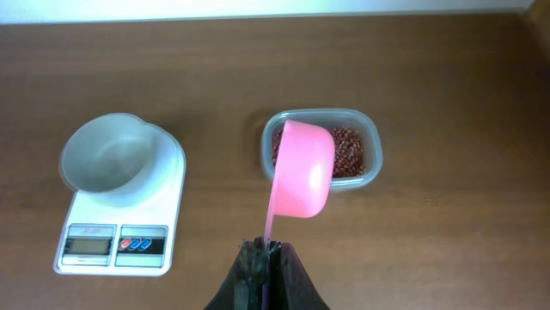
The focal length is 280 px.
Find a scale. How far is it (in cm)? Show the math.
Pixel: (119, 228)
Opposite edges: (74, 194), (178, 210)
Apparent size = sqrt((178 - 74)^2 + (210 - 194)^2) = 105 px
Real size ≈ 15.8 cm
Depth = focal length * real size / apparent size = 280 * 15.8 / 105 = 42.1 cm
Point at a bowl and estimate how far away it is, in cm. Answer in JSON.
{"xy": [329, 119], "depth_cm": 41.6}
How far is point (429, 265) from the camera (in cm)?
38.5
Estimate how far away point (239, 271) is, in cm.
7.0
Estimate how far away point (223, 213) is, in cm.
41.9
